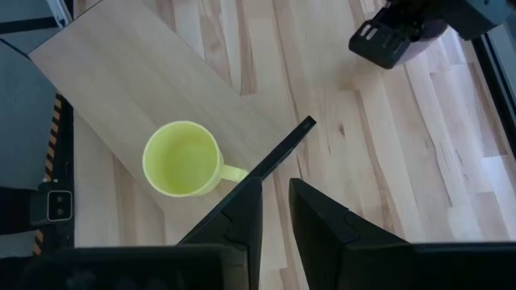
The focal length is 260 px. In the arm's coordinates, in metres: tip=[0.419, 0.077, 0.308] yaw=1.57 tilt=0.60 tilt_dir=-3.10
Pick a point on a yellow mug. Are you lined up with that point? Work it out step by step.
Yellow mug: at (185, 168)
Going straight down, the gripper lands at: (270, 203)
Gap right in the picture ~ -0.119 m
Gap up in the picture ~ 0.046 m
Picture right, in the arm's axes = (cos(yaw), sin(yaw)) = (cos(1.57), sin(1.57)) = (0.001, 1.000)
Picture up, in the arm's axes = (-sin(yaw), cos(yaw)) = (-1.000, 0.001)
Move = gap right * picture right + gap up * picture up = -0.119 * (0.001, 1.000) + 0.046 * (-1.000, 0.001) = (-0.046, -0.119) m
Target = tip + move = (0.419, 0.077) + (-0.046, -0.119) = (0.373, -0.042) m
Distance to move = sqrt((-0.046)**2 + (-0.119)**2) = 0.128 m
Lined up (within 0.02 m)? 0.128 >= 0.02, so no
